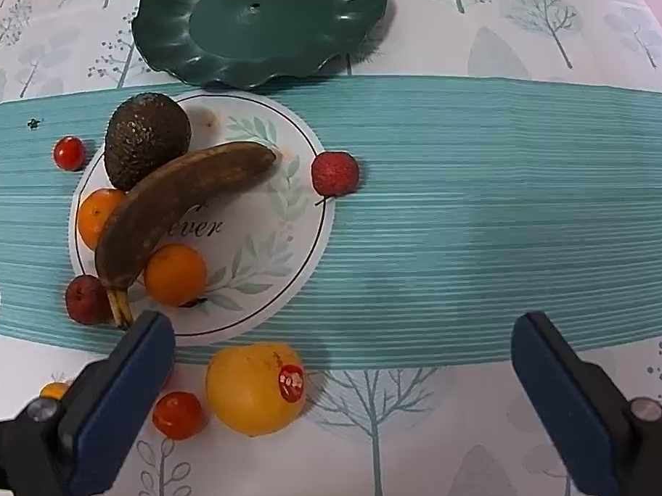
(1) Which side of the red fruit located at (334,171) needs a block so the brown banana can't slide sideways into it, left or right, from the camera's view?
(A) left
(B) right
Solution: (A)
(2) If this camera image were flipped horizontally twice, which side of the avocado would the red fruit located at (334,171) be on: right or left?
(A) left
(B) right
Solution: (B)
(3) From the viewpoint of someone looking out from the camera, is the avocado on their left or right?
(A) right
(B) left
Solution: (B)
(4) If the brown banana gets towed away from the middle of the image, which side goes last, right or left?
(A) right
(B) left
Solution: (A)
